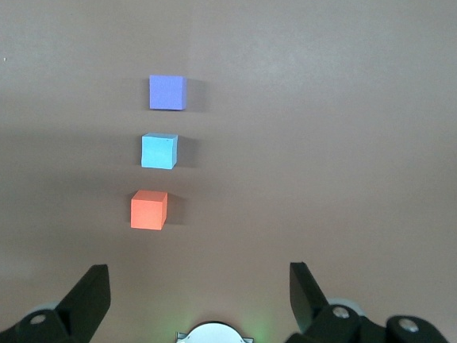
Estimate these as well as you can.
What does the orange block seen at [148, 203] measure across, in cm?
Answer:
Approximately 6.9cm
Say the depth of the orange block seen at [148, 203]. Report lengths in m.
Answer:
Approximately 0.607m
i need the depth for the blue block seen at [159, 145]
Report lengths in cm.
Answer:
Approximately 57.6cm
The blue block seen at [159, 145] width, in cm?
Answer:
Approximately 6.4cm
